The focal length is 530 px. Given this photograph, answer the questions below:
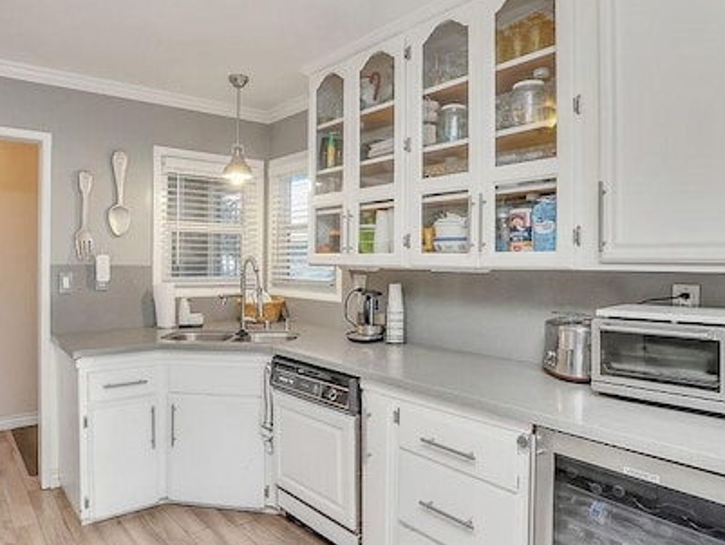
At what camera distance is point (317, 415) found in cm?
237

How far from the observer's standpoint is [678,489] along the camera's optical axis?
1.37 meters

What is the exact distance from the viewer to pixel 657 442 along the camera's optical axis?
4.50ft

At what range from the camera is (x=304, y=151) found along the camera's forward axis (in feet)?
11.5

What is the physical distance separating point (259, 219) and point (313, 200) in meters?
1.03

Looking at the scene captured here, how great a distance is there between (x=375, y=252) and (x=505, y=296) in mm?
622

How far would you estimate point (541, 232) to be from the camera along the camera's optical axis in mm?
1995

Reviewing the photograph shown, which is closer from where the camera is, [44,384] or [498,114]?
[498,114]

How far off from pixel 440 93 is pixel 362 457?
156cm

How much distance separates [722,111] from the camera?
5.21 ft

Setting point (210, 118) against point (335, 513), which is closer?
point (335, 513)

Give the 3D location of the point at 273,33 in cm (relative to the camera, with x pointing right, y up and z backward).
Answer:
(-43, 113, -250)

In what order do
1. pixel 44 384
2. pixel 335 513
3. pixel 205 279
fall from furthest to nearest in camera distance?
pixel 205 279
pixel 44 384
pixel 335 513

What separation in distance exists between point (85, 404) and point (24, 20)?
1789 mm

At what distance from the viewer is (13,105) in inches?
108

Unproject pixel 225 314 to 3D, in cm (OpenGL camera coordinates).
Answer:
(-98, -29, -363)

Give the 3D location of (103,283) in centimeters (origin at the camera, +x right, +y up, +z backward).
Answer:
(-157, -7, -304)

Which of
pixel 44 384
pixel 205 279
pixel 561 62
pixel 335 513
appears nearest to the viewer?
pixel 561 62

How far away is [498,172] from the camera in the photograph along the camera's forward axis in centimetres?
209

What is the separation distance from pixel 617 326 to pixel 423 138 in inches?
43.8

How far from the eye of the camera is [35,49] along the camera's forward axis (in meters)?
2.53

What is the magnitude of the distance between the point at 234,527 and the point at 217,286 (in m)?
1.59
